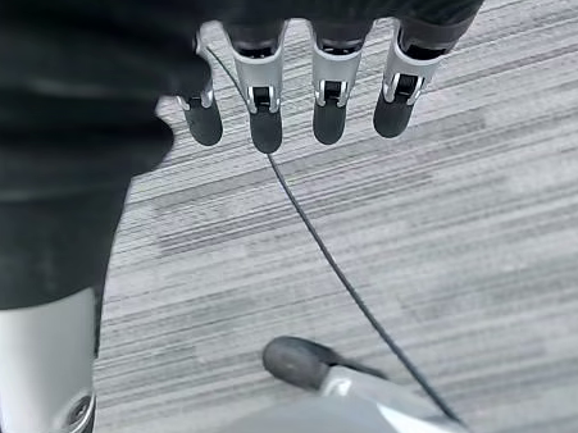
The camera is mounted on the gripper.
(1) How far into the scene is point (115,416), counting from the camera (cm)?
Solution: ~60.0 cm.
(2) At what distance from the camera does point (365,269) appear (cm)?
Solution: ~59.4 cm.
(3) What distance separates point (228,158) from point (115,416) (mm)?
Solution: ~448 mm.
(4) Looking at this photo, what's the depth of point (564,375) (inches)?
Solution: ~21.8 in.
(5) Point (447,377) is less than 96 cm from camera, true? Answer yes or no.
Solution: Yes.
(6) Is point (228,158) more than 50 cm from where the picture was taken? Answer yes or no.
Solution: Yes.
